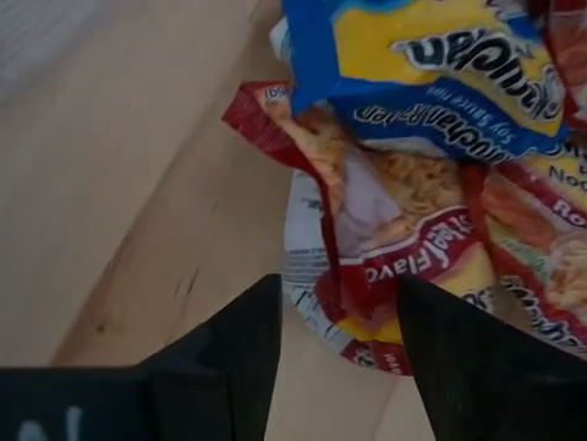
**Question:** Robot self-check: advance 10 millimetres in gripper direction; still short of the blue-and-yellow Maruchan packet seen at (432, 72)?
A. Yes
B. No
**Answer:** A

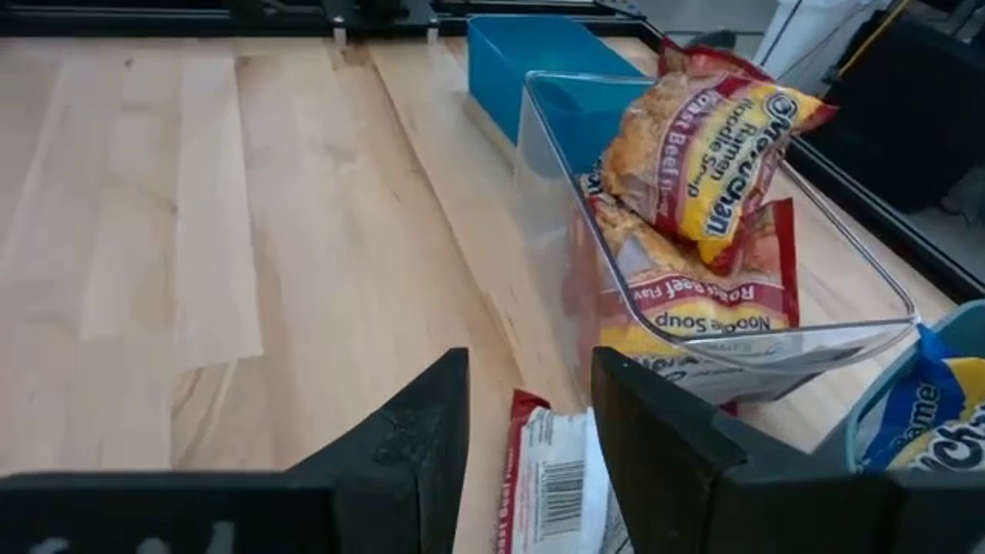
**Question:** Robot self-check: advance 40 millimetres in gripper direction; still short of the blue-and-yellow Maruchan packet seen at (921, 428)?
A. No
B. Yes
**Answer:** B

